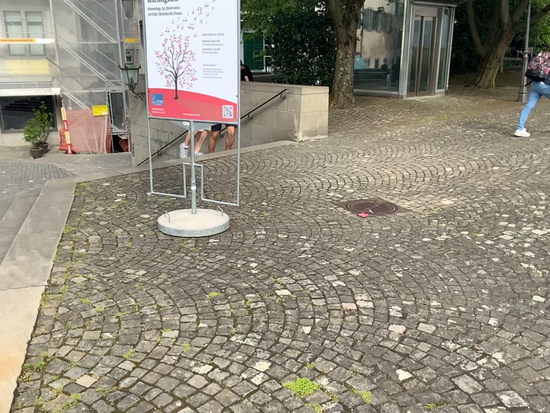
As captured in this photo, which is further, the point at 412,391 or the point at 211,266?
the point at 211,266

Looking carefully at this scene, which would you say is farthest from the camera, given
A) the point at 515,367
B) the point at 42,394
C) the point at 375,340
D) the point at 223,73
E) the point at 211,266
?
the point at 223,73

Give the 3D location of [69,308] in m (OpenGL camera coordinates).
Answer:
(-1.21, -0.60, -3.04)

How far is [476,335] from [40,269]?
2832 millimetres

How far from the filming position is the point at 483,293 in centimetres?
334

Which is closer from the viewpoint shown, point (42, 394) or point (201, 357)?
point (42, 394)

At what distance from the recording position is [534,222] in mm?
4541

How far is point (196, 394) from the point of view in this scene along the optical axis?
2.30 m

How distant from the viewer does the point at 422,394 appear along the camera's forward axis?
2336mm

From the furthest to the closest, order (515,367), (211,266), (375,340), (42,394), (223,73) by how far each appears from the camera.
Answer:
(223,73), (211,266), (375,340), (515,367), (42,394)

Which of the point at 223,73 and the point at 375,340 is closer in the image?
the point at 375,340

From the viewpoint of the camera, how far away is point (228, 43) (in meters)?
4.16

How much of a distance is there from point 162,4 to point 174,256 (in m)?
2.11

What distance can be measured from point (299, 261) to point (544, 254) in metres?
1.83

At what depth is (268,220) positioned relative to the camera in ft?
15.7

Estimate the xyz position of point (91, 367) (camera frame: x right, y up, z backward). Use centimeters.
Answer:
(-88, -77, -248)

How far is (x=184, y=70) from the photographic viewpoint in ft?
14.4

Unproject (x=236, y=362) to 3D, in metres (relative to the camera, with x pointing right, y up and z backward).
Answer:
(-0.19, -0.77, -2.55)

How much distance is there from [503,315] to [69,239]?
10.5 feet

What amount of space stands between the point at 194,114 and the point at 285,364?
2529 millimetres

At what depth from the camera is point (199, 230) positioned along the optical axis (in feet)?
14.5

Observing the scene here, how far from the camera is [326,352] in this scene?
8.74ft

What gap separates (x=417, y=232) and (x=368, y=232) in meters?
0.41
